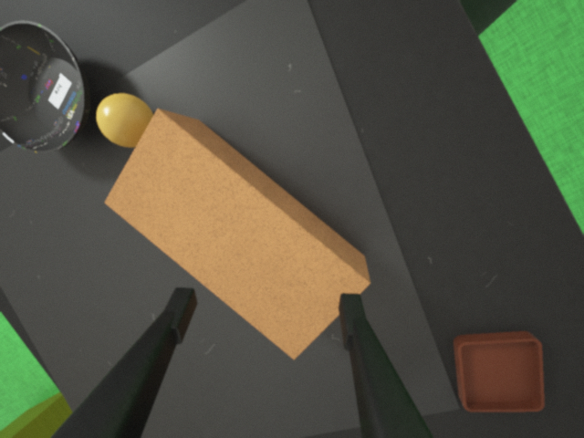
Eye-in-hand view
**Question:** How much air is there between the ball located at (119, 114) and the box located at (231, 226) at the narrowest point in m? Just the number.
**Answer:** 0.020

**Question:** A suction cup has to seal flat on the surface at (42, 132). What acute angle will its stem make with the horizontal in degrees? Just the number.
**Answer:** 49

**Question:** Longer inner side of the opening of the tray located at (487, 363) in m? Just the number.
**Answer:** 0.064

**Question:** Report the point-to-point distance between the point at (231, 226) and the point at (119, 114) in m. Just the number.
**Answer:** 0.126

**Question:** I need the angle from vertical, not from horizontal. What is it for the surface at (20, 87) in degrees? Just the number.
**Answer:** 50

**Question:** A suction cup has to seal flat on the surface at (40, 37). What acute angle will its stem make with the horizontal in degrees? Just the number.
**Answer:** 40

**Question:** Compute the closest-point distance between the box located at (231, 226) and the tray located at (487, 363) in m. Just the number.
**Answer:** 0.108

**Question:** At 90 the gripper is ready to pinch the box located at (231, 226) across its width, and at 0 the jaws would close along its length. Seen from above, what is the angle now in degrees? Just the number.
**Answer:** 37

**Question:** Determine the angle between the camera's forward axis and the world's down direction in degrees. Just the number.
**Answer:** 15

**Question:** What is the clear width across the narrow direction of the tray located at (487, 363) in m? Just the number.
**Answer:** 0.058

